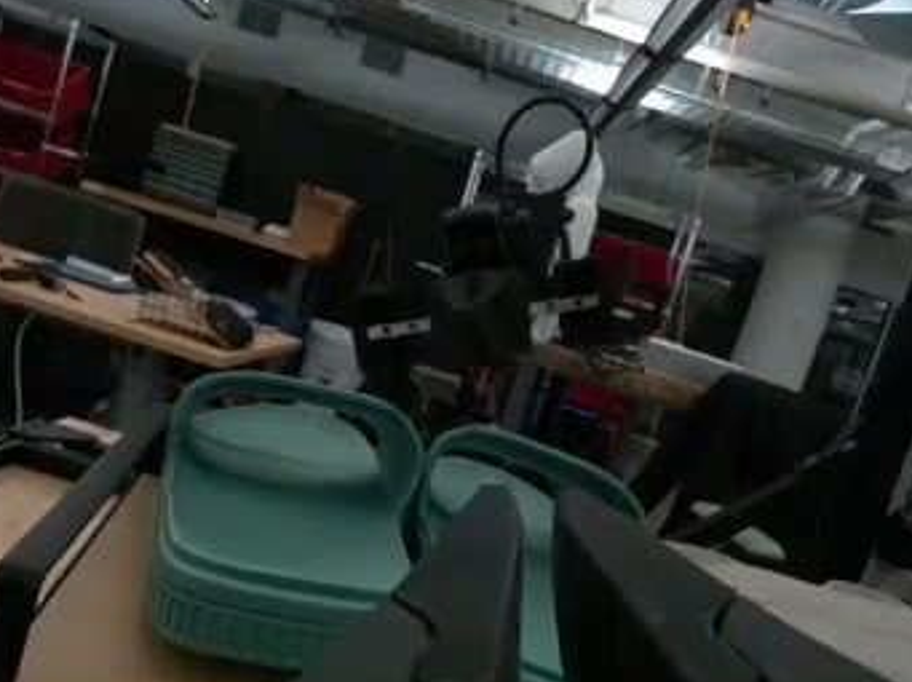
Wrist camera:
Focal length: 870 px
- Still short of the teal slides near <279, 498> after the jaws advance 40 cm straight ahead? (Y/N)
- N
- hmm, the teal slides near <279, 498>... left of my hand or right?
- The teal slides near <279, 498>? left.
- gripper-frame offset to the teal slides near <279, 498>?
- It's 8.1 cm to the left, 10.2 cm down and 20.7 cm forward in the gripper's frame.
